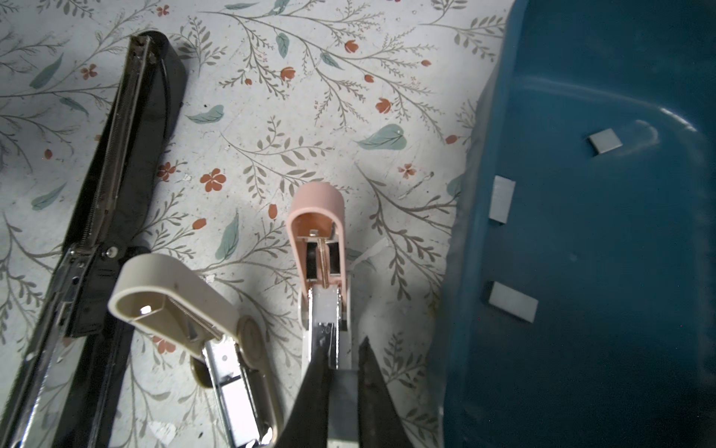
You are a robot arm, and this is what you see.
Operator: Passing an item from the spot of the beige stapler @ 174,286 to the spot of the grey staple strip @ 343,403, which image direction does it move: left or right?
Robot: right
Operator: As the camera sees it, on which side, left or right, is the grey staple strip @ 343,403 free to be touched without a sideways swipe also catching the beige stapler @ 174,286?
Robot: right
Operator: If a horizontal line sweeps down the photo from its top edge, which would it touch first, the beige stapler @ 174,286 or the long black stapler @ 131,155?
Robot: the long black stapler
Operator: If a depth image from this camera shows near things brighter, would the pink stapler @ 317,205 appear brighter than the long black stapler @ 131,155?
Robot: yes
